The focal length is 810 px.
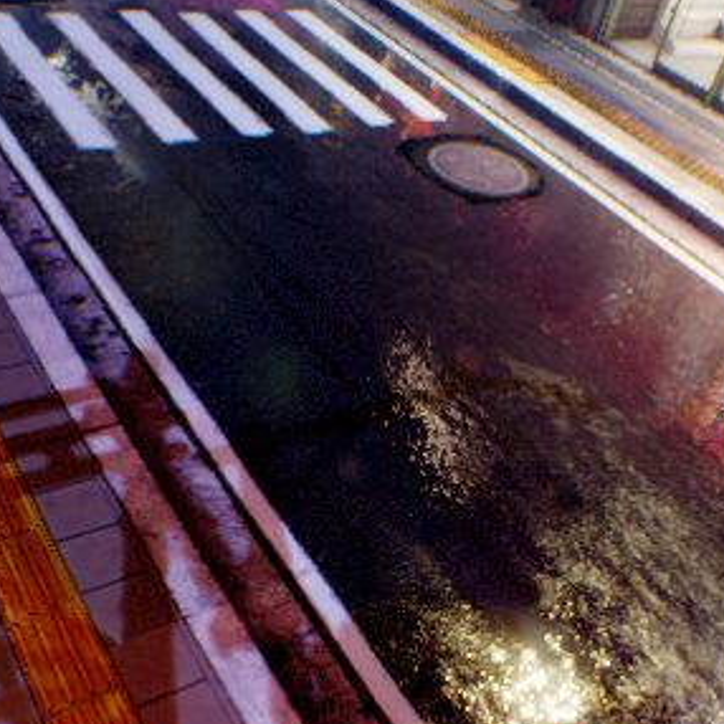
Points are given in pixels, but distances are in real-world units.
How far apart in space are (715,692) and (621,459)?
1.80 metres

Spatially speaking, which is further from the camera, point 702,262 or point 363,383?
point 702,262

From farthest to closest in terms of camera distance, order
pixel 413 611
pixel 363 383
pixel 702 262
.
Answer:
pixel 702 262
pixel 363 383
pixel 413 611

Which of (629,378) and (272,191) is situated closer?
(629,378)

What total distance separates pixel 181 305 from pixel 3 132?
9.35 feet

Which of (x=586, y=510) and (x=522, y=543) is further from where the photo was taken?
(x=586, y=510)

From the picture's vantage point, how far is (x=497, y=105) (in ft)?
33.7

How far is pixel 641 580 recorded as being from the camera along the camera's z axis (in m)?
4.57

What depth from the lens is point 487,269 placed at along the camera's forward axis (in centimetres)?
719

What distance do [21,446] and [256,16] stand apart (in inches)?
326

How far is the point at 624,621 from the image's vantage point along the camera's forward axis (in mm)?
4307

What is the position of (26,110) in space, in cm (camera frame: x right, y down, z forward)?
(-302, -217, 808)

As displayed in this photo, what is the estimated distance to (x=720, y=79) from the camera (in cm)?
1065

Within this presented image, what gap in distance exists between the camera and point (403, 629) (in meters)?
4.05

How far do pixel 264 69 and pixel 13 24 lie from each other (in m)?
2.64

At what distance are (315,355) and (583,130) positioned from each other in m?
5.27

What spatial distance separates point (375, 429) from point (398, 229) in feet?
8.88

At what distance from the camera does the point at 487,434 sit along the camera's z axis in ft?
17.8

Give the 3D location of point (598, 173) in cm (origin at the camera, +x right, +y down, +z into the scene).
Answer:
(258, -193, 921)

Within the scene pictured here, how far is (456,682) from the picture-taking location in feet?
12.6

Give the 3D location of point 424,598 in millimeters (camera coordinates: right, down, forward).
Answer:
(343, 1300, 4230)

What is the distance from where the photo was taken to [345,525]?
180 inches

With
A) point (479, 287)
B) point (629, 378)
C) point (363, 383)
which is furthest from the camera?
point (479, 287)
